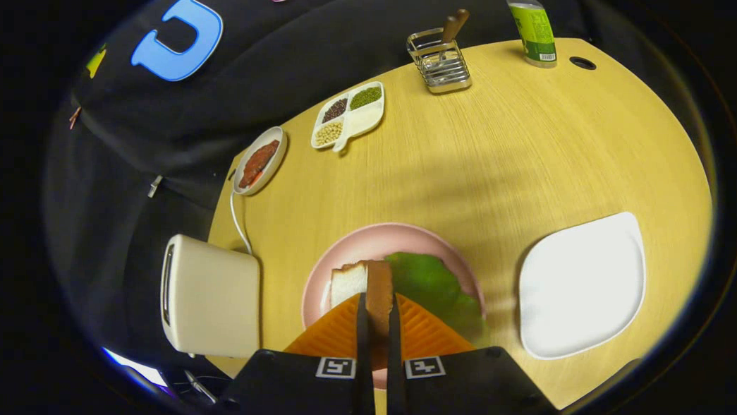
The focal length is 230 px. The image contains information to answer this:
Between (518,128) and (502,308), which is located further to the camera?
(518,128)

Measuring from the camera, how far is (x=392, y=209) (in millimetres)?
283

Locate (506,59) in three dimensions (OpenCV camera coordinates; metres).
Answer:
(0.245, -0.309, 0.276)

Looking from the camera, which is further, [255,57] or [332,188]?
[255,57]

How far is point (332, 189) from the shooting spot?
358 millimetres

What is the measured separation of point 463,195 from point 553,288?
0.15m

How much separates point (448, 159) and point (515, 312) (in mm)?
213

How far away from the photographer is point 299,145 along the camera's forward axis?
49.0cm

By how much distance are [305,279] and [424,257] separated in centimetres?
18.5

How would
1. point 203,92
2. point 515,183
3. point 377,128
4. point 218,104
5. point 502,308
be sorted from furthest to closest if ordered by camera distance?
point 218,104 → point 203,92 → point 377,128 → point 515,183 → point 502,308

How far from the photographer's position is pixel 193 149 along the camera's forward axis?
687mm

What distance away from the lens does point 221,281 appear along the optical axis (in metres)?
0.28

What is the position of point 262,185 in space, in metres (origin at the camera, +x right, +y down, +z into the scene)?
(-0.244, -0.056, 0.492)

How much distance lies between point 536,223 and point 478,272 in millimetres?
80

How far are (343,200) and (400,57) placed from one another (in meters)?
0.42

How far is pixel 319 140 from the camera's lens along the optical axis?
0.42 metres

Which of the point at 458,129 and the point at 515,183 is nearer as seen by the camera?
the point at 515,183

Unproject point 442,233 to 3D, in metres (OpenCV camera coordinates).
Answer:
(0.078, 0.032, 0.235)

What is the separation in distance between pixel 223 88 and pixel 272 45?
21.3cm

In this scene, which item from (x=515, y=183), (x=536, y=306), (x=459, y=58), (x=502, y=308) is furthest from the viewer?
(x=459, y=58)

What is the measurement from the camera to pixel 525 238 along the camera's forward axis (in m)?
0.18

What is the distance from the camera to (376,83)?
410 millimetres

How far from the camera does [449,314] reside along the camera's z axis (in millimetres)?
168
